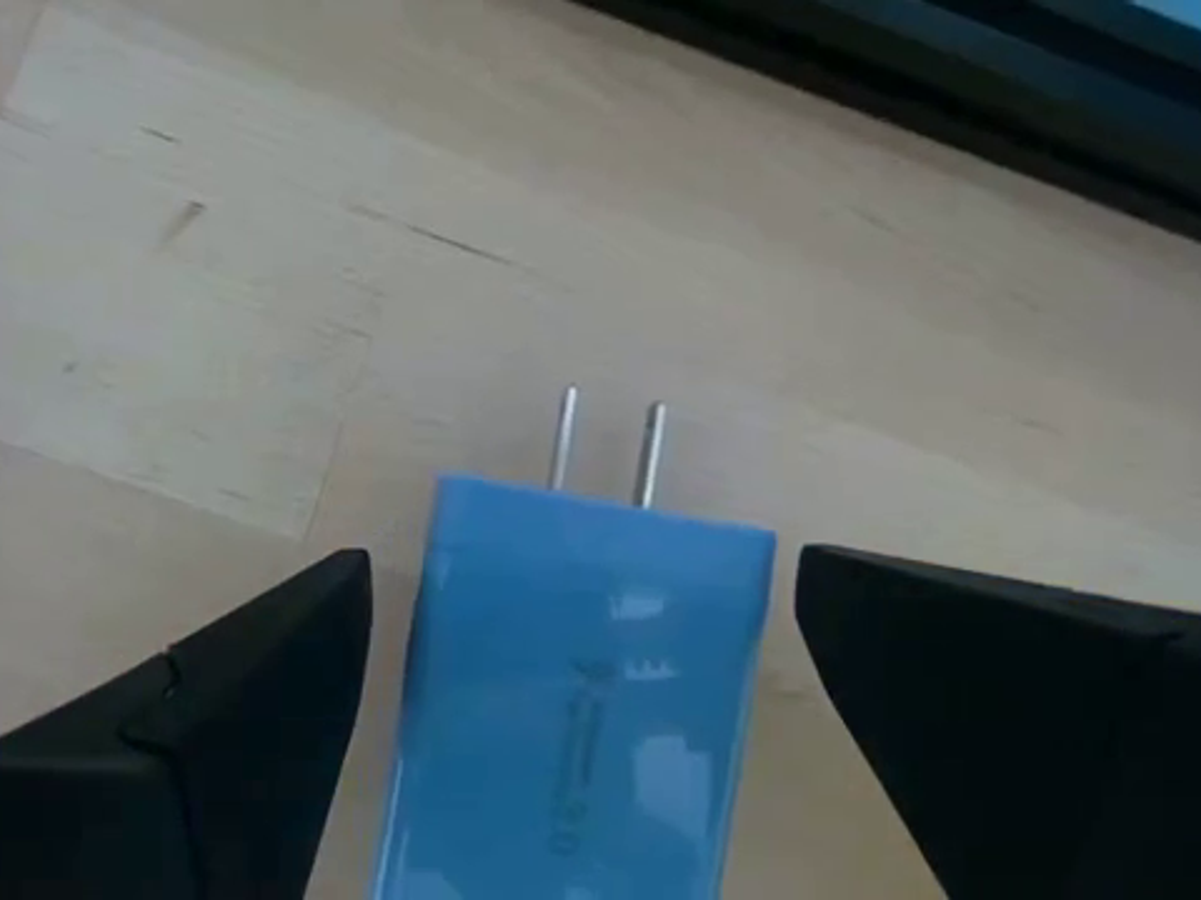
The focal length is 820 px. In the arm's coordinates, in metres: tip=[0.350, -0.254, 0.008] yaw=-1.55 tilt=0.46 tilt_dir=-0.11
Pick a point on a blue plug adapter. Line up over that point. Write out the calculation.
Blue plug adapter: at (574, 708)
Going straight down, the gripper lands at: (596, 584)
Offset right in the picture ~ -0.004 m
Offset up in the picture ~ -0.016 m
Picture right, in the arm's axes = (cos(yaw), sin(yaw)) = (cos(-1.55), sin(-1.55)) = (0.021, -1.000)
Picture up, in the arm's axes = (-sin(yaw), cos(yaw)) = (1.000, 0.021)
Move = offset right * picture right + offset up * picture up = -0.004 * (0.021, -1.000) + (-0.016) * (1.000, 0.021) = (-0.016, 0.004) m
Goal = tip + move = (0.350, -0.254) + (-0.016, 0.004) = (0.334, -0.250) m
Distance to move = sqrt((-0.016)**2 + 0.004**2) = 0.016 m
Lined up already (within 0.02 m)? 0.016 < 0.02, so yes
